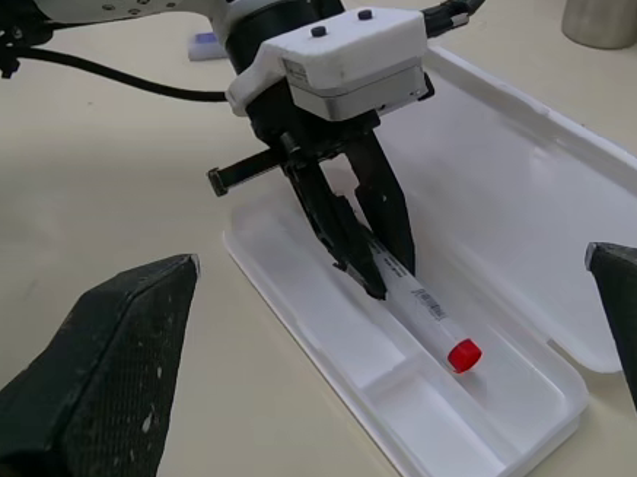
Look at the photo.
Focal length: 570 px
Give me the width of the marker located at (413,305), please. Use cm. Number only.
2.1
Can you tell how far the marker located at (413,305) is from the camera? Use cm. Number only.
27.6
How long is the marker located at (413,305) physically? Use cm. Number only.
6.5
